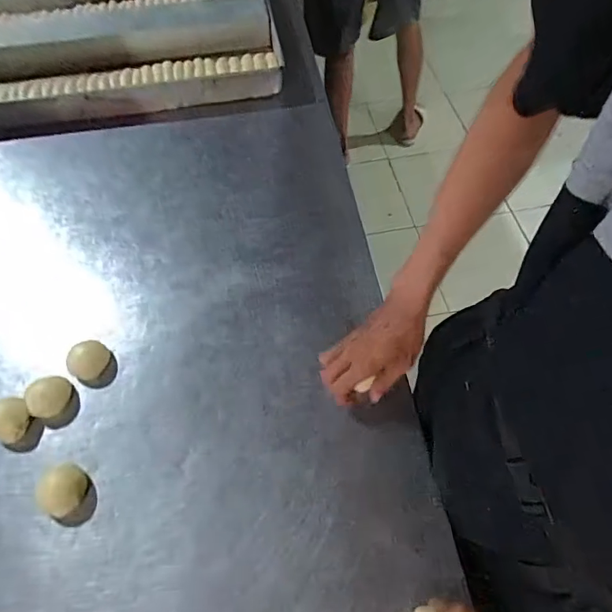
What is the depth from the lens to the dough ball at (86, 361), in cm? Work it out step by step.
Edges: (65, 360), (110, 360)
Actual span across the view ~ 6.1 cm
Span in the image = 110 - 65 = 45 px
Focal length ~ 450 px
Distance = focal length * actual span / span in the image = 450 * 6.1 / 45 = 61.0 cm
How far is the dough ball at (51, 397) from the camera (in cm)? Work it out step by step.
Edges: (24, 395), (72, 395)
Actual span across the view ~ 6.3 cm
Span in the image = 72 - 24 = 48 px
Distance = focal length * actual span / span in the image = 450 * 6.3 / 48 = 59.1 cm
